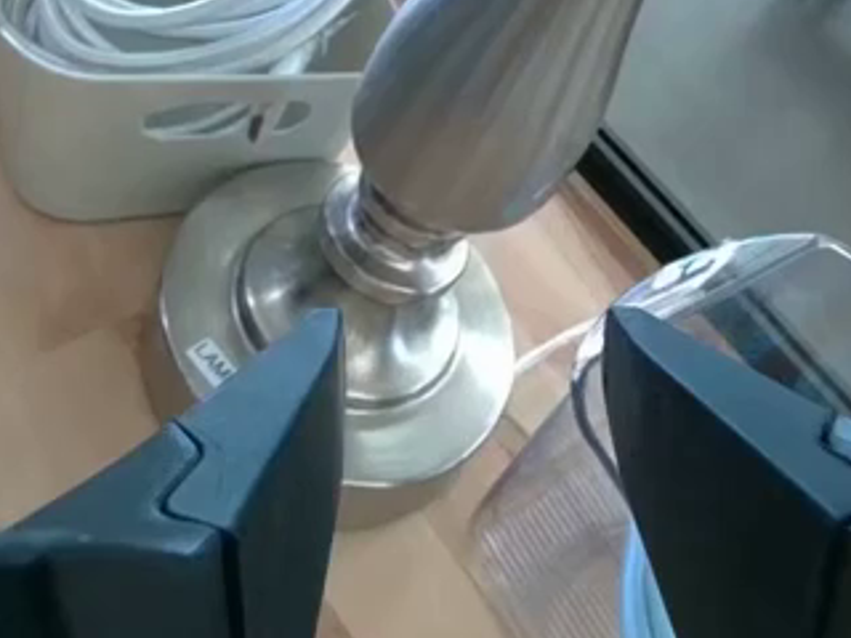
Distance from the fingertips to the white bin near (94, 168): 217 mm.
